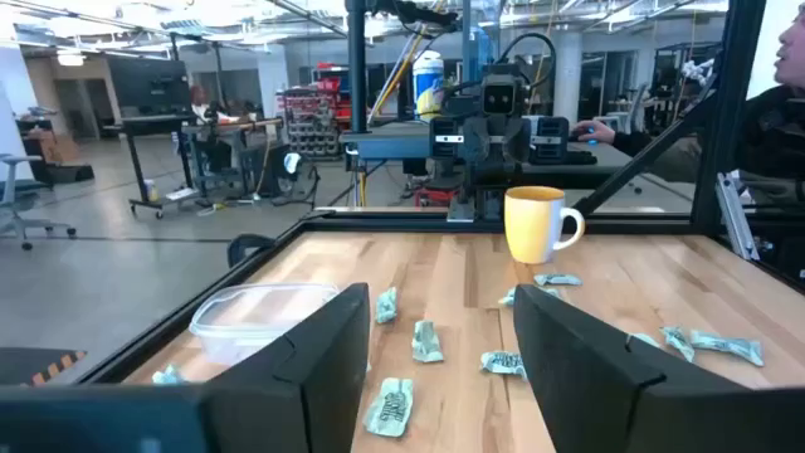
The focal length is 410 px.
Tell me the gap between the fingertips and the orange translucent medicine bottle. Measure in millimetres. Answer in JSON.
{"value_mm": null}
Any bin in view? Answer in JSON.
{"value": true}
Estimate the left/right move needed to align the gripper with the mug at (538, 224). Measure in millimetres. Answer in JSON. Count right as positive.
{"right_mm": 142}
